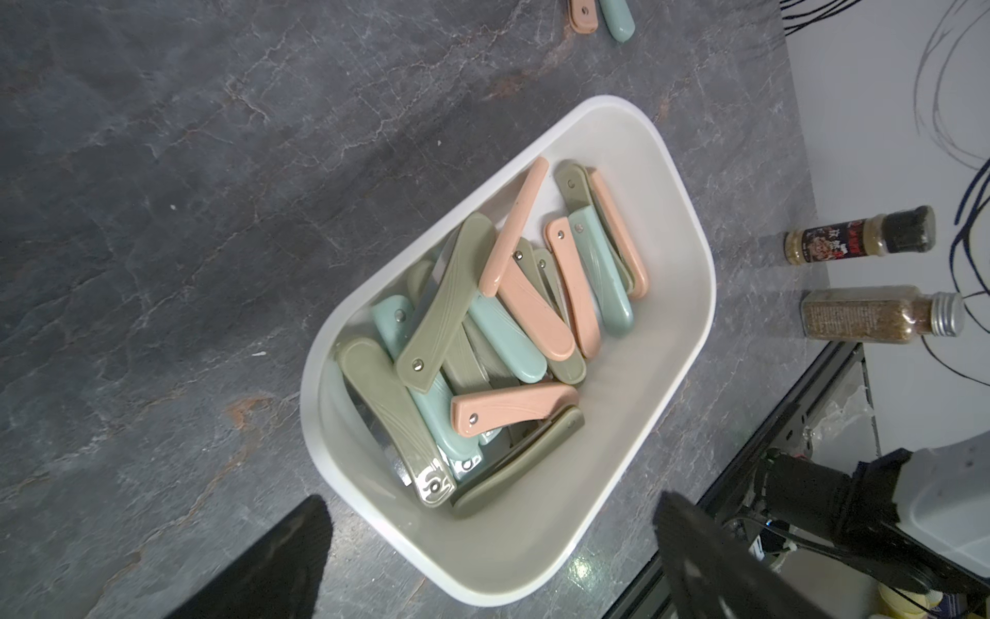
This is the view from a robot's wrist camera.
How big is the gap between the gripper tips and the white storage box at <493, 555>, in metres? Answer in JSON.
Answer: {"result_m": 0.108}
